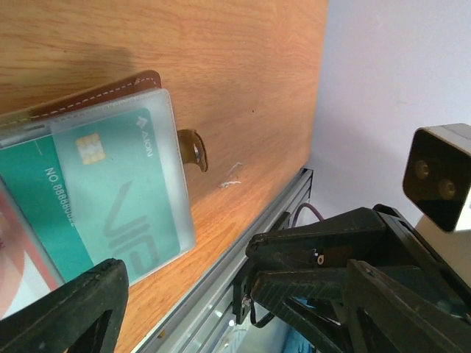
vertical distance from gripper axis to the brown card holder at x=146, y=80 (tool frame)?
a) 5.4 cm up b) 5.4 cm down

a

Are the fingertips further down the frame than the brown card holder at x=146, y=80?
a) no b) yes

b

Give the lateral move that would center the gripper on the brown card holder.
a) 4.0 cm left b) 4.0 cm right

a

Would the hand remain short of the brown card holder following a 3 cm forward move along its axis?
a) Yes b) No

a

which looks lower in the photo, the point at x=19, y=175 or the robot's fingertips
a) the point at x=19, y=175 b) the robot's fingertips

b

